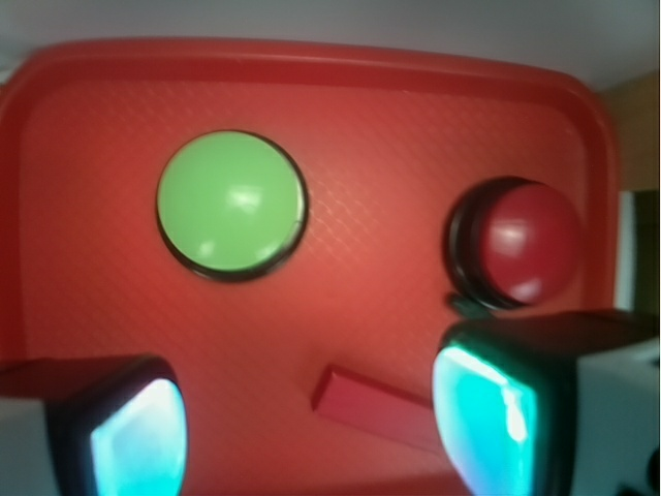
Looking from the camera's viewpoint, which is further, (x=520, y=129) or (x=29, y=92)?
(x=520, y=129)

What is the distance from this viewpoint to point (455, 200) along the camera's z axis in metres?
0.22

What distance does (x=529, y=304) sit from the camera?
0.20 metres

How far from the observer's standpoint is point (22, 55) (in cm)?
18.2

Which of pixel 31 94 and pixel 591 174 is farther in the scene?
pixel 591 174

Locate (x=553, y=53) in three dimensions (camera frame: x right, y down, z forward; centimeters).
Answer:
(15.1, -12.6, 19.9)

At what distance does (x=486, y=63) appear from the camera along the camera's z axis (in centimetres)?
20.9

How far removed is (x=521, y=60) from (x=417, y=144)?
8.7 cm

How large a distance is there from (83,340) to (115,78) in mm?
158

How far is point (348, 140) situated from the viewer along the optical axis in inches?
8.37

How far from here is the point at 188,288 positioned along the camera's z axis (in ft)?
0.66

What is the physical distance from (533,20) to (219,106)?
0.19 m

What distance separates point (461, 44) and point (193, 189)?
0.588ft

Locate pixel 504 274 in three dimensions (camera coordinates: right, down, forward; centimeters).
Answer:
(11.0, 1.2, 19.3)

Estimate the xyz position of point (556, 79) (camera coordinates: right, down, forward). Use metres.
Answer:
(0.164, -0.118, 0.215)

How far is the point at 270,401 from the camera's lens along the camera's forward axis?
0.21 meters

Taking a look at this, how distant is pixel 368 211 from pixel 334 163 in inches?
1.44

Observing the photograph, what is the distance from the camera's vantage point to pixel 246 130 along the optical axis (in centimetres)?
20.5

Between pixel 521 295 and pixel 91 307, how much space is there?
0.829 feet

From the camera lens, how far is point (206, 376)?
203 millimetres
